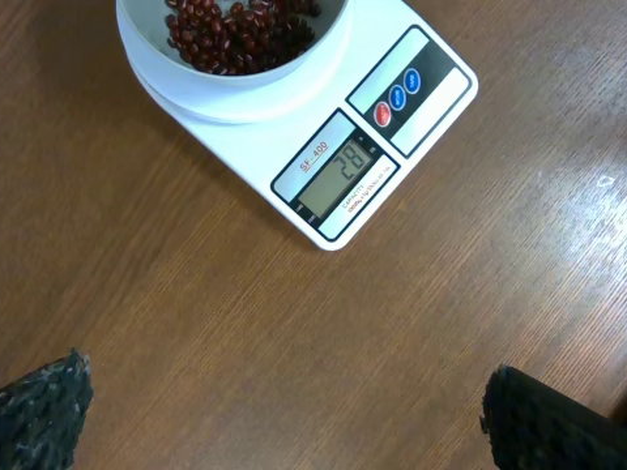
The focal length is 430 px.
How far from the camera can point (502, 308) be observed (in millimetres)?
296

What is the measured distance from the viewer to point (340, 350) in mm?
290

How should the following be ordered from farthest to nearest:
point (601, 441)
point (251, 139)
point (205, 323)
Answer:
point (205, 323), point (251, 139), point (601, 441)

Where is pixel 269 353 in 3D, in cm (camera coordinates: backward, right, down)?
(-28.7, -3.0, 8.0)

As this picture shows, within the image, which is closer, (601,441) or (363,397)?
(601,441)

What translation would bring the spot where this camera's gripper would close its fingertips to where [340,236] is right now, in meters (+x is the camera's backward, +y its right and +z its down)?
(-0.181, 0.022, -0.033)

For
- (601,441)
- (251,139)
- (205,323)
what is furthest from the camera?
(205,323)

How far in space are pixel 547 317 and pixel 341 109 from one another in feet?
0.658

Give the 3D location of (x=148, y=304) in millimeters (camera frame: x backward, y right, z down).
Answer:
(-284, -113, 48)

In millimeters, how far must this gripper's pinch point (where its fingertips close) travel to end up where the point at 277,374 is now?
202

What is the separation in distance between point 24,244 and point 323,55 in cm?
23.5

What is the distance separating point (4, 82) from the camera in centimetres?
28.2

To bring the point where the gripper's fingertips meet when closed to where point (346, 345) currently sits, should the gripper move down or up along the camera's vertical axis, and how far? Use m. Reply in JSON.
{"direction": "down", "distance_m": 0.041}

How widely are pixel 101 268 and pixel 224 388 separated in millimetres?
117

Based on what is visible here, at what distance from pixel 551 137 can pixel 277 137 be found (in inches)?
7.52

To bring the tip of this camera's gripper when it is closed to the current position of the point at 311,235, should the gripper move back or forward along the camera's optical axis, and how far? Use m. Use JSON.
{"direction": "forward", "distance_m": 0.178}

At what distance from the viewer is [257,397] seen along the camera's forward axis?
0.286 metres

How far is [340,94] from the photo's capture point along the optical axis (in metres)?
0.270

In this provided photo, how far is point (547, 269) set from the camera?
0.298 meters

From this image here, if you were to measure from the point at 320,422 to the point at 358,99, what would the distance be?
21.6 centimetres

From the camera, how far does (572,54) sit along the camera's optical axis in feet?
0.991

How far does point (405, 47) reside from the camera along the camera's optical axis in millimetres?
274

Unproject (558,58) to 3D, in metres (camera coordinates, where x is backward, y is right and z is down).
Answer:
(-0.302, 0.171, -0.124)

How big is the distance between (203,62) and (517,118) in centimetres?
21.4

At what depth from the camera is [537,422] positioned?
0.268 ft

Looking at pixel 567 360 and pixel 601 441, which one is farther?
pixel 567 360
